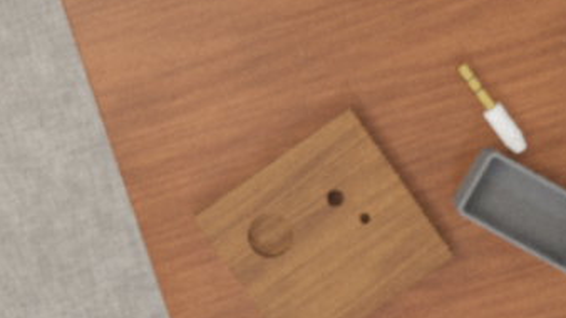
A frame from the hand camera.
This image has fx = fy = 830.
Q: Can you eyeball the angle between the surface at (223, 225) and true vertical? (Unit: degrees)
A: Approx. 90°.
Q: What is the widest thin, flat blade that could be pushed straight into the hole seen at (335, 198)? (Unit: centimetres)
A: Approx. 1 centimeter.
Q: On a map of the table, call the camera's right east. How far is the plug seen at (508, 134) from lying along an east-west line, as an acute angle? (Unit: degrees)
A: Approx. 53°.
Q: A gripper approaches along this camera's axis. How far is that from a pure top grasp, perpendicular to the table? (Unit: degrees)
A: Approx. 10°.
